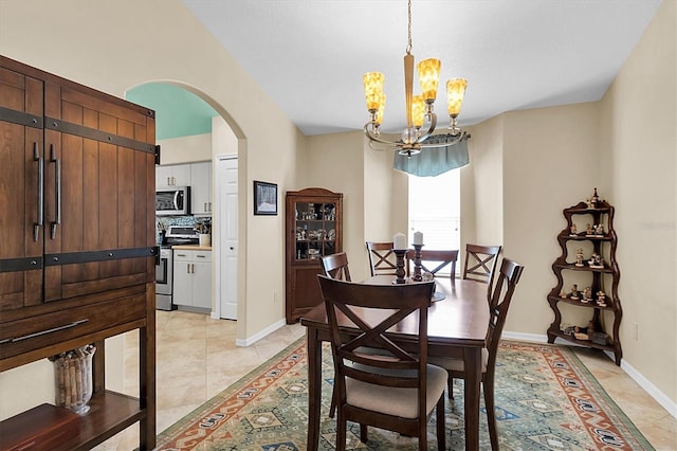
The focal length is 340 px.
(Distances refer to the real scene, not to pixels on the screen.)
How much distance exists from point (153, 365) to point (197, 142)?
3784 mm

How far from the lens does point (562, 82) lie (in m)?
3.08

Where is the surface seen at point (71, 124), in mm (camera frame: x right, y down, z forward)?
(-1162, -439, 1494)

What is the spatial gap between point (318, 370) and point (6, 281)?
51.8 inches

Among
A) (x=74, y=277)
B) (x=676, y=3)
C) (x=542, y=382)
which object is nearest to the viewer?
(x=74, y=277)

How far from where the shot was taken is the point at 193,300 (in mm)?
4648

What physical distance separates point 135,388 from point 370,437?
1.86 meters

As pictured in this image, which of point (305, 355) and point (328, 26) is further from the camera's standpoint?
point (305, 355)

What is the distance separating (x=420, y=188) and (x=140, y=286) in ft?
11.6

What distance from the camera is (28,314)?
4.40ft

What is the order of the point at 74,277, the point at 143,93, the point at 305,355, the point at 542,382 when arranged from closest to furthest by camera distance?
1. the point at 74,277
2. the point at 542,382
3. the point at 305,355
4. the point at 143,93

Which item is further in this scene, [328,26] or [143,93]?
[143,93]

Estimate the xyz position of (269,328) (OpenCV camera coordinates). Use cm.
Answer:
(-76, 114, 379)

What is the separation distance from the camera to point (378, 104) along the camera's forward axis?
6.79 ft

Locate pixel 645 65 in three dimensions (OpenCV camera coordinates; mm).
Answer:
(2219, -1157, 2480)

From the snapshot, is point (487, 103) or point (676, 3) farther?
point (487, 103)

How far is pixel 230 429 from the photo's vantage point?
2035 mm

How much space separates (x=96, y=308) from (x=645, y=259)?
140 inches

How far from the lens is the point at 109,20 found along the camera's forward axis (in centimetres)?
211

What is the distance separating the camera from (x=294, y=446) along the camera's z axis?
1882 mm

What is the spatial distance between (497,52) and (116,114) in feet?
8.99

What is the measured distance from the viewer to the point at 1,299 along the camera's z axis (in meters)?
1.26

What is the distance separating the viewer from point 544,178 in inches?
139
